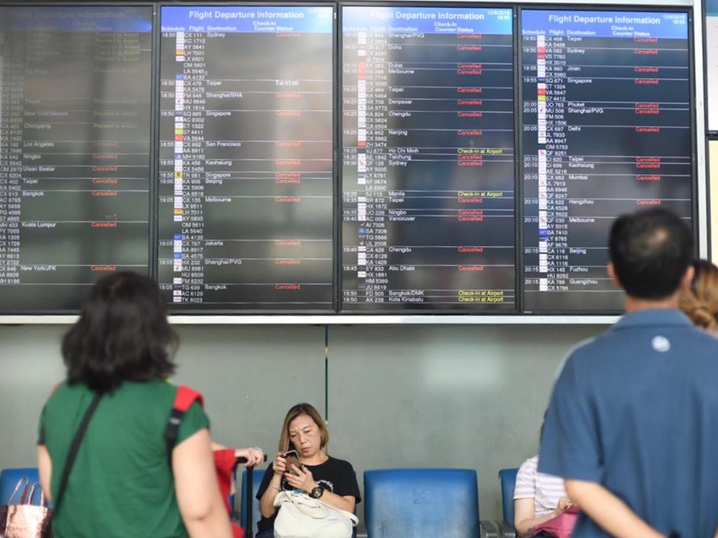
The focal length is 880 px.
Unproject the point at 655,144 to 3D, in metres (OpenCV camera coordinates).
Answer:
(1.39, -0.59, 4.08)

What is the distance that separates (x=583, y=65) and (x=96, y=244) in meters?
2.41

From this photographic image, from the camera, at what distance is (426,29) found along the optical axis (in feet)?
13.4

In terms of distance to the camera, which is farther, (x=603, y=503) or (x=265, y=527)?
(x=265, y=527)

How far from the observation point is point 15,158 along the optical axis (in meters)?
4.06

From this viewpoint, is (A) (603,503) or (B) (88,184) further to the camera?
(B) (88,184)

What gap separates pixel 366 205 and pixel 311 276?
0.41 meters

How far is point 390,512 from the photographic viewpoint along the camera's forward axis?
378cm

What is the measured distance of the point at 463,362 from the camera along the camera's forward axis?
4242 millimetres

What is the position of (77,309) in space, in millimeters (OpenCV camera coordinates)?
(-1274, 183, 4000)

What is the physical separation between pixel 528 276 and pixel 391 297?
638 millimetres

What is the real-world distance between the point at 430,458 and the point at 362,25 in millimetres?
2081

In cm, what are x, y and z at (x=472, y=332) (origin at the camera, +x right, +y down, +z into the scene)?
(56, 31, 427)

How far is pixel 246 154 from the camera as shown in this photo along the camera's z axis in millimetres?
4038

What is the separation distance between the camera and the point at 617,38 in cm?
412

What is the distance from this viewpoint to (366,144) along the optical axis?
404 centimetres

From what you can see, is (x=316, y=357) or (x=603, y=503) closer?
(x=603, y=503)

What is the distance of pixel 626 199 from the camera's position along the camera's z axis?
405 cm

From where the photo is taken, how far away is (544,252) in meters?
4.03

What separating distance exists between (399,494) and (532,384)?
0.92m

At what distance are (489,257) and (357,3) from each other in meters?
1.34
